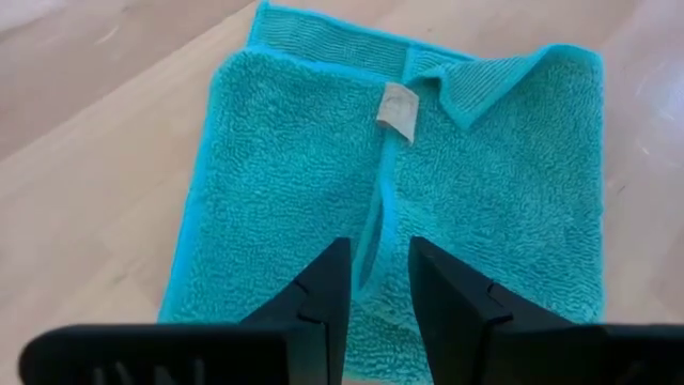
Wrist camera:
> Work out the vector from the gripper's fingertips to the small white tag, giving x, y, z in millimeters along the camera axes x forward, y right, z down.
(47, 14, -57)
